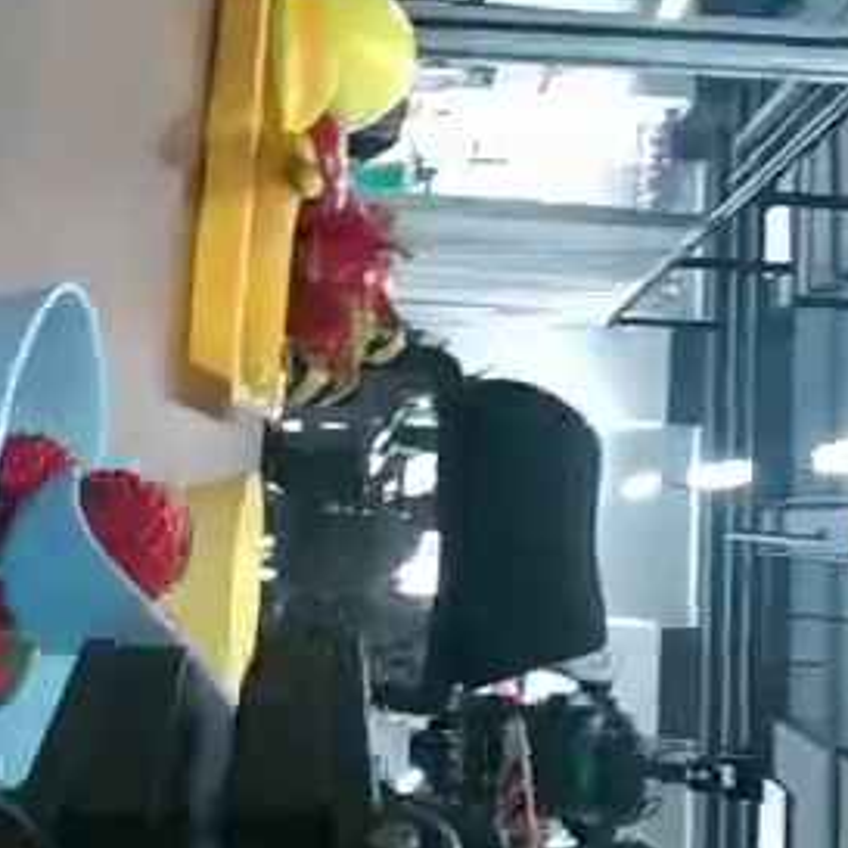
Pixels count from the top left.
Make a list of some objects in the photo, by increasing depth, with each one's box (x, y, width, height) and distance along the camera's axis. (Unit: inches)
yellow container: [174, 475, 90, 215]; 22.2 in
red dragon fruit: [289, 199, 109, 168]; 31.2 in
black office chair: [410, 379, 196, 332]; 60.3 in

